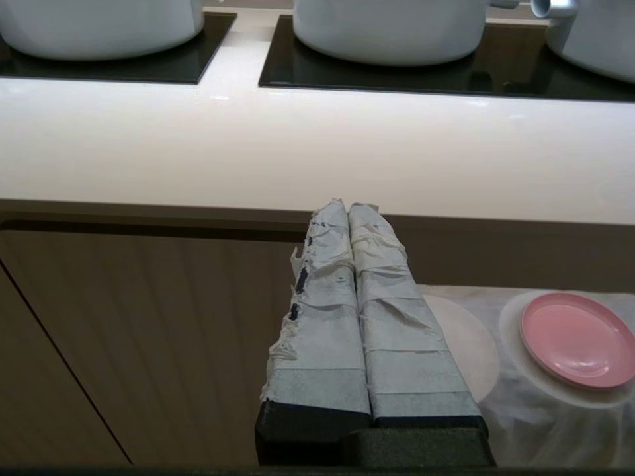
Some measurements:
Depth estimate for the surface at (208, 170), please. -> 429 millimeters, roughly.
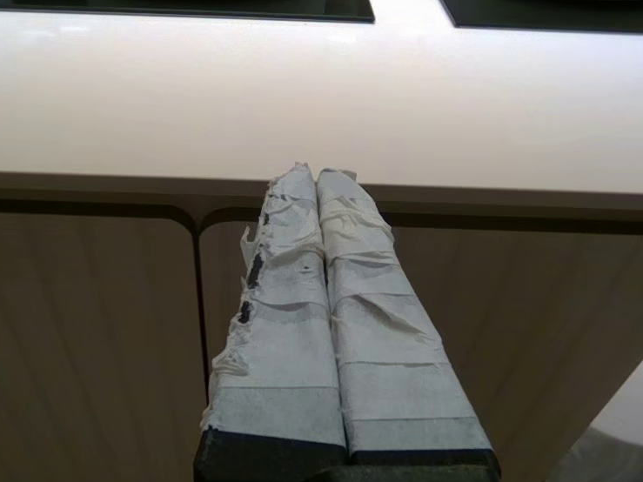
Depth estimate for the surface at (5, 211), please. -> 381 millimeters, roughly.
